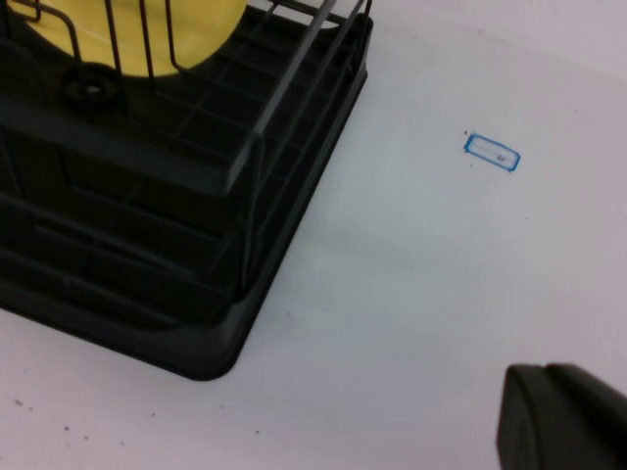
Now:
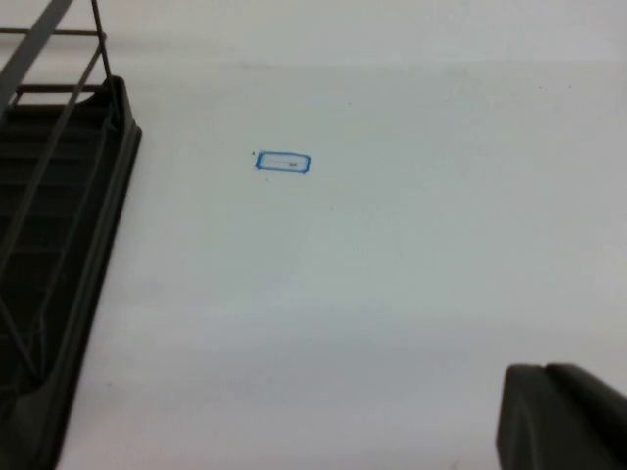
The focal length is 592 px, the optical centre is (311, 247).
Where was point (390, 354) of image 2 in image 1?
hidden
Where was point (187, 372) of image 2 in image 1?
[354, 328]
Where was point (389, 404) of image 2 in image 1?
hidden
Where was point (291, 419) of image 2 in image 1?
[435, 408]
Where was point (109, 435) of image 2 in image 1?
[279, 358]
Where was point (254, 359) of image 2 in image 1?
[414, 339]
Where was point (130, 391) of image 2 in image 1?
[304, 326]
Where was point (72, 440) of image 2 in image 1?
[249, 350]
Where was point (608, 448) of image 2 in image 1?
on the gripper
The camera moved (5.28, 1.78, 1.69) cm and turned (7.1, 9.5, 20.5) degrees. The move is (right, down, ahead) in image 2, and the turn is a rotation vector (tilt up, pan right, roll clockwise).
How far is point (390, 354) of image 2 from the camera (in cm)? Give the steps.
In image 1: hidden, so can't triangulate
Depth ≈ 29.7 cm
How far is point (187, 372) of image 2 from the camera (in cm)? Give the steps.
In image 1: (354, 328)
Lens distortion: small
Without the rotation = (354, 328) rotated by (-7.1, -9.5, -20.5) degrees = (297, 399)
Shift in x = 297 - 187 = 110 px
Pixels from centre = 297 - 311 = -14 px
Depth = (focal length * move right - pixels from centre * move ahead) / shift = (592 * 5.28 - (-14) * 1.69) / 110 = (3125.76 - (-23.66)) / 110 = 3149.42 / 110 = 28.6 cm
